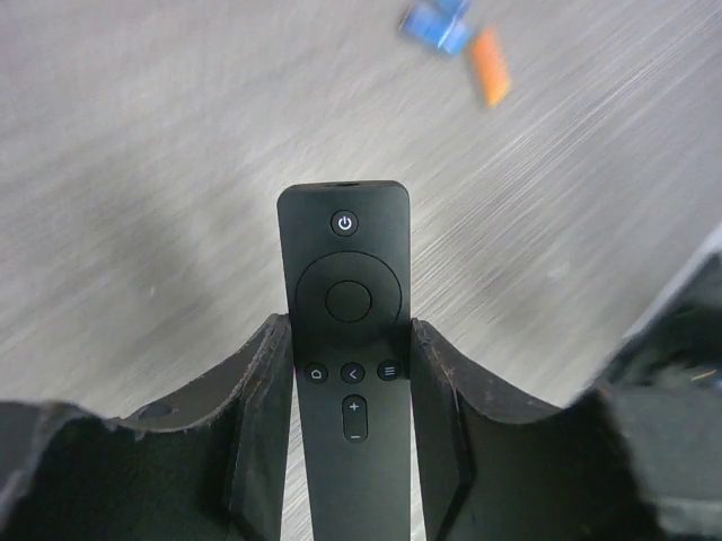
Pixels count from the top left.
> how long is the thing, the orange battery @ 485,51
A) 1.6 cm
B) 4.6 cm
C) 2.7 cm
B
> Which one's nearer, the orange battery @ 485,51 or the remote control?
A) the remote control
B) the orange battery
A
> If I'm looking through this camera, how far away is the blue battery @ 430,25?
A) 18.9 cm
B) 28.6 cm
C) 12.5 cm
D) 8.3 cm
B
